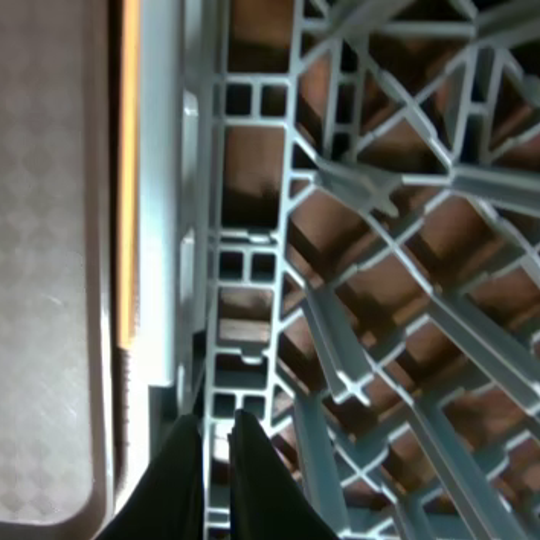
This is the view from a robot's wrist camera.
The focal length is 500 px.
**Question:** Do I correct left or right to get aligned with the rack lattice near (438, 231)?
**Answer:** right

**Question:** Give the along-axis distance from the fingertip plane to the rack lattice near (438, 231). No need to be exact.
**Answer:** about 127 mm

